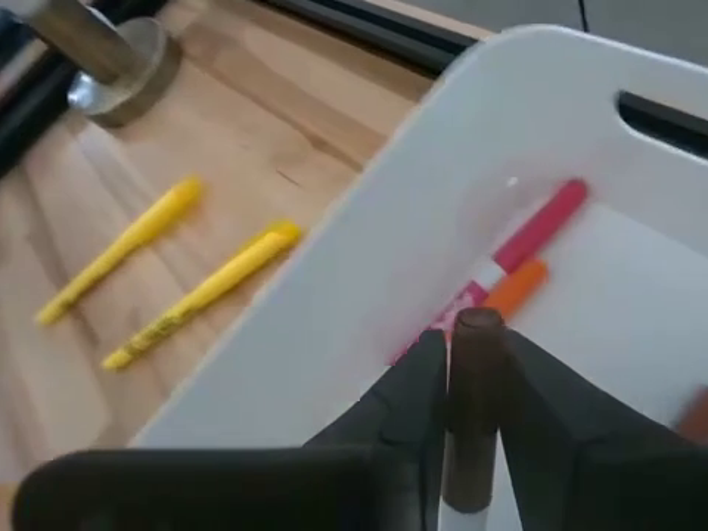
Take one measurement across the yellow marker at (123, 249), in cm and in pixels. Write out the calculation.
Physical span ≈ 13.3 cm
Opposite edges: (41, 323), (198, 182)
Span in pixels = √((198 − 41)² + (323 − 182)²) = 211 px
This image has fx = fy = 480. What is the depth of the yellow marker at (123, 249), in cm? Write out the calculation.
Depth = focal length × physical span ÷ span in pixels = 480 × 13.3 ÷ 211 = 30.3 cm
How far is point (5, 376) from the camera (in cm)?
29.2
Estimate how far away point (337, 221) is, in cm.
15.8
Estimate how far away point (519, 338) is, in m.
0.100
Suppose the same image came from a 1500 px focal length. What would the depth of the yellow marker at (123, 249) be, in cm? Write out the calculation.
Depth = focal length × physical span ÷ span in pixels = 1500 × 13.3 ÷ 211 = 94.5 cm
